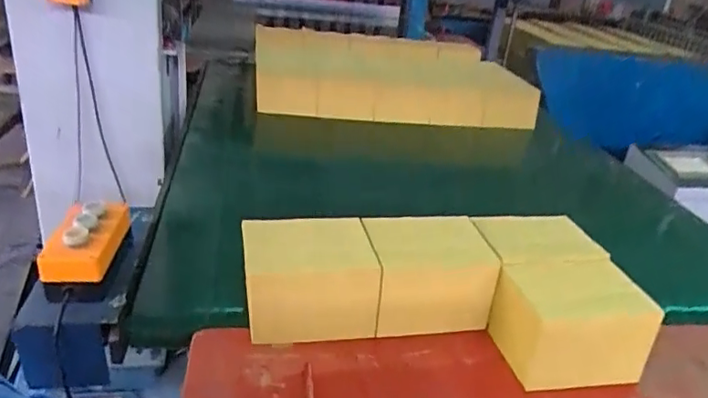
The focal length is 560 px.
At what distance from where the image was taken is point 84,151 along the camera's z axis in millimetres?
1224

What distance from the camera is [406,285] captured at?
71.5cm

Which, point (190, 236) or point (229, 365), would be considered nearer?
point (229, 365)

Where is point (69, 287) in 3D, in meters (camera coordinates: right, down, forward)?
(-0.342, 0.106, 0.678)

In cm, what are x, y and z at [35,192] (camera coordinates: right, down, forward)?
(-69.5, -1.5, 123.0)

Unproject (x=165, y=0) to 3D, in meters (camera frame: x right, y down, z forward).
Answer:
(-0.398, -0.419, 1.191)

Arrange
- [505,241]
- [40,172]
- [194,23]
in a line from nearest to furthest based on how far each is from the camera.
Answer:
1. [505,241]
2. [40,172]
3. [194,23]

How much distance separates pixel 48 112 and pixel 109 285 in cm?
66.8

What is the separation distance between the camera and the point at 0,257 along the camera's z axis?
5.019 ft

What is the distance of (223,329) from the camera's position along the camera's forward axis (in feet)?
2.306

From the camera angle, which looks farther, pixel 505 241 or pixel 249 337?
pixel 505 241

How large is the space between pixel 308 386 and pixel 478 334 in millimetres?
255

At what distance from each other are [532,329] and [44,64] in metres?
1.034

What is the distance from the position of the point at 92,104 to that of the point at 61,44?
0.440 ft

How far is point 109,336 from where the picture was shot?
681 millimetres

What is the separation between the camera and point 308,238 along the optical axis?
71.6 centimetres

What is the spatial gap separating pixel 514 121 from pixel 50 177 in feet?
4.659

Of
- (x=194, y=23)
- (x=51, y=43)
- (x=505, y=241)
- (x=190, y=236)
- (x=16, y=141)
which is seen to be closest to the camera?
(x=505, y=241)

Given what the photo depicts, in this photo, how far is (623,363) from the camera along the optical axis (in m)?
0.691

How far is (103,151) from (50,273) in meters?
0.617

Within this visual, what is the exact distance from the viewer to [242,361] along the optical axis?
667 mm

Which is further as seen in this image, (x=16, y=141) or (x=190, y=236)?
(x=16, y=141)

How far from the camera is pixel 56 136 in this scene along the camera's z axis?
120.8 centimetres
